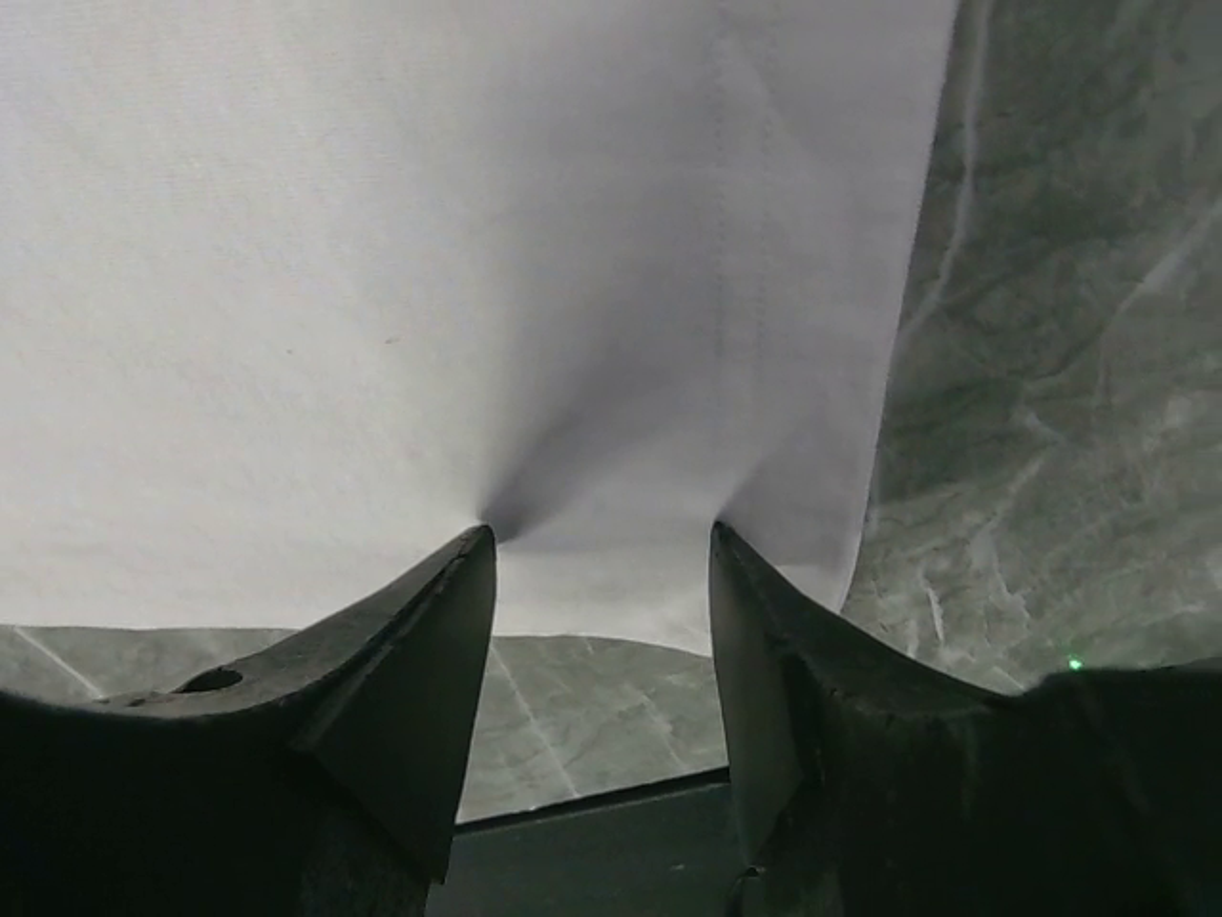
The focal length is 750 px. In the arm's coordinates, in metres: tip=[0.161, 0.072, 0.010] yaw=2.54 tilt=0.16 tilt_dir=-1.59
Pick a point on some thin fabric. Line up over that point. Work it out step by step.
Thin fabric: pixel (371, 277)
Spot straight below the gripper: (602, 531)
Gap right in the image ≈ -0.034 m
Gap up in the image ≈ 0.057 m
Image right, in the arm's axes = (cos(yaw), sin(yaw)) = (cos(2.54), sin(2.54)) = (-0.824, 0.566)
Image up, in the arm's axes = (-sin(yaw), cos(yaw)) = (-0.566, -0.824)
Move = gap right · image right + gap up · image up = -0.034 · (-0.824, 0.566) + 0.057 · (-0.566, -0.824) = (-0.004, -0.066) m
New position = tip + move = (0.161, 0.072) + (-0.004, -0.066) = (0.157, 0.006) m
Distance to move = √((-0.004)² + (-0.066)²) = 0.066 m
Lined up before moving (within 0.02 m)? 0.066 ≥ 0.02, so no
